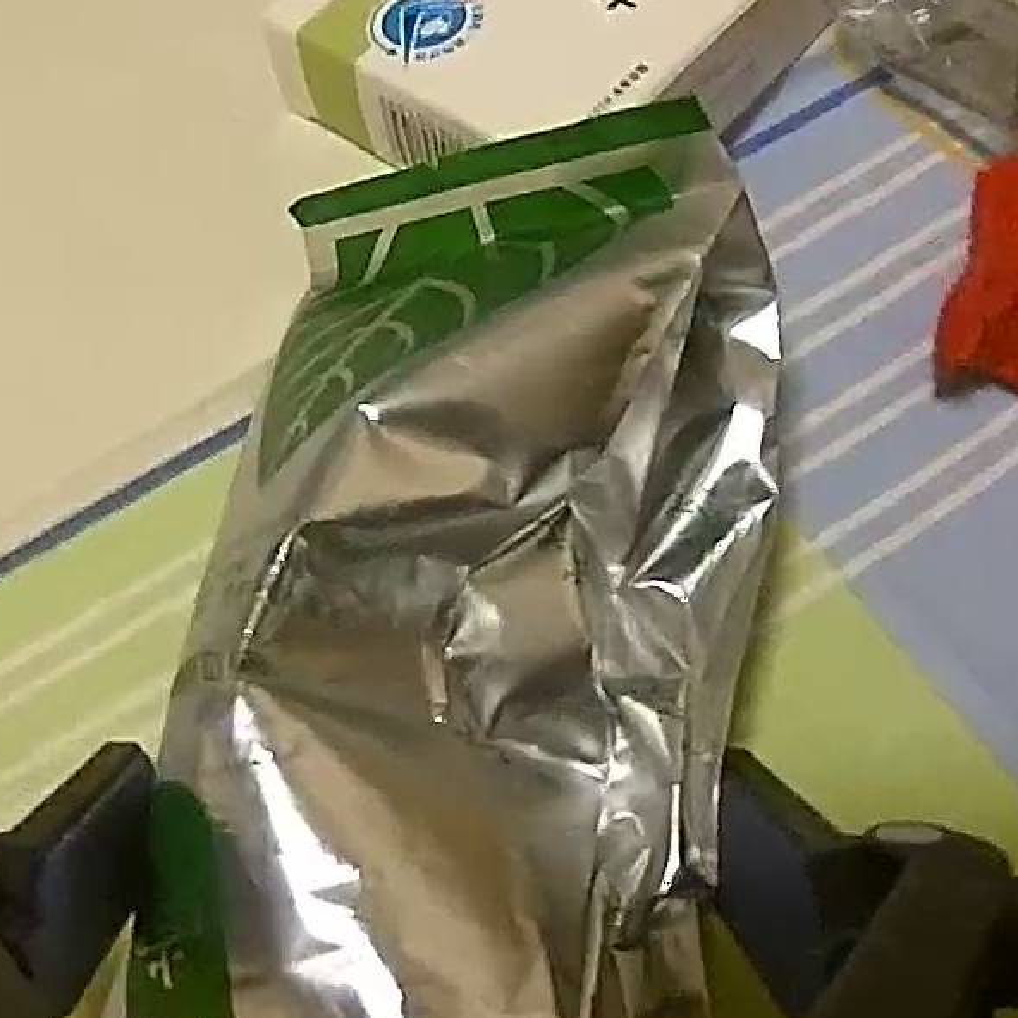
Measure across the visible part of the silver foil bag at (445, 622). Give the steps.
Real size ≈ 6.0 cm
Edge pixels: (199, 598), (742, 653)
Size in pixels = √((742 - 199)² + (653 - 598)²) = 546 px
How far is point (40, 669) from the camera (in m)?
0.192
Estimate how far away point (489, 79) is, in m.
0.199
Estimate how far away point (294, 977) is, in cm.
12.1
